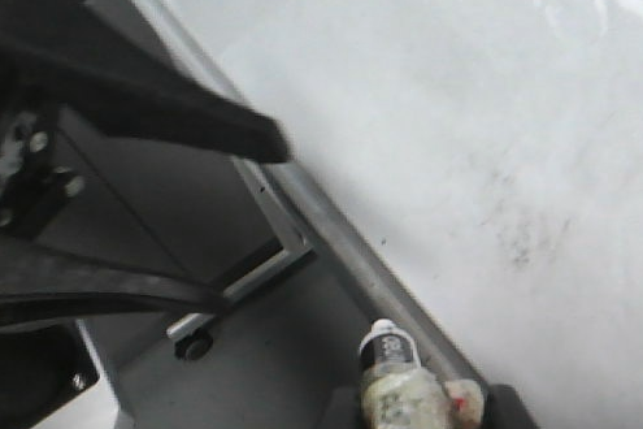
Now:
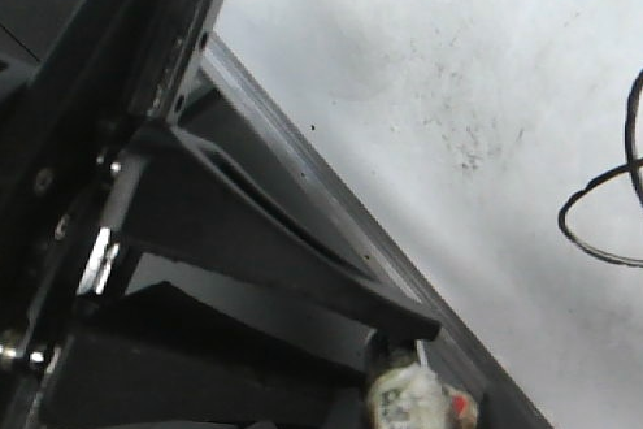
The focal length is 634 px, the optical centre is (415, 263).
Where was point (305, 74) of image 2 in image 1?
[379, 195]
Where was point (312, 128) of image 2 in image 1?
[383, 242]
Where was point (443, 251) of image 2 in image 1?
[499, 346]
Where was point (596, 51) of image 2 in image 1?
[630, 144]
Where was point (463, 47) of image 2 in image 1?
[513, 155]
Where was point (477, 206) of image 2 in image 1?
[530, 297]
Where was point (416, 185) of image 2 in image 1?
[473, 283]
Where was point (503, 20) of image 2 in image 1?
[547, 128]
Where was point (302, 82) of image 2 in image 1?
[376, 202]
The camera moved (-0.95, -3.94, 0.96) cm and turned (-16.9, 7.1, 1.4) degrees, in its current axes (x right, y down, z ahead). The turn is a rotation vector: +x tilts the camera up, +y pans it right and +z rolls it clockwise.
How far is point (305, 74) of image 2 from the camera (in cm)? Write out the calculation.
Same point in image 1: (379, 195)
Lens distortion: small
Without the rotation = (379, 195) rotated by (16.9, -7.1, -1.4) degrees = (288, -7)
Parallax in y = -7 - 74 = -81 px
Pixels from centre = -7 - 263 = -270 px
Depth = (focal length * move down - pixels from centre * move ahead) / parallax = (634 * (-3.94) - (-270) * 0.96) / (-81) = (-2497.96 - (-259.2)) / (-81) = -2238.76 / (-81) = 27.6 cm
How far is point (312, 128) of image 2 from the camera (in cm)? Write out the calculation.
Same point in image 1: (383, 242)
Lens distortion: small
Without the rotation = (383, 242) rotated by (16.9, -7.1, -1.4) degrees = (296, 47)
Parallax in y = 47 - 128 = -81 px
Pixels from centre = 47 - 263 = -216 px
Depth = (focal length * move down - pixels from centre * move ahead) / parallax = (634 * (-3.94) - (-216) * 0.96) / (-81) = (-2497.96 - (-207.36)) / (-81) = -2290.6 / (-81) = 28.3 cm
